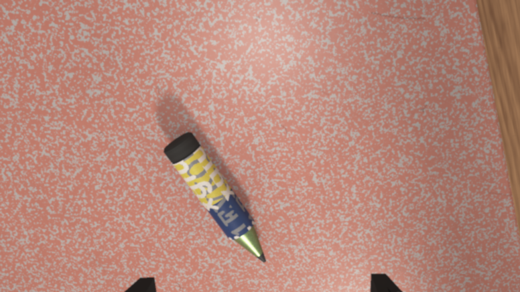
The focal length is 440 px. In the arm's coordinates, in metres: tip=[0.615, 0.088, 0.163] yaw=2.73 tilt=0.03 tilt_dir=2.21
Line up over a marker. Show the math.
Marker: at (214, 192)
Going straight down, the gripper lands at: (268, 158)
Offset right in the image ≈ -0.029 m
Offset up in the image ≈ -0.011 m
Image right, in the arm's axes = (cos(yaw), sin(yaw)) = (cos(2.73), sin(2.73)) = (-0.916, 0.400)
Image up, in the arm's axes = (-sin(yaw), cos(yaw)) = (-0.400, -0.916)
Move = offset right × image right + offset up × image up = -0.029 × (-0.916, 0.400) + (-0.011) × (-0.400, -0.916) = (0.031, -0.002) m
New position = tip + move = (0.615, 0.088) + (0.031, -0.002) = (0.646, 0.086) m
Length of the move = √(0.031² + (-0.002)²) = 0.031 m
Lined up to begin with (within 0.02 m)? 0.031 ≥ 0.02, so no
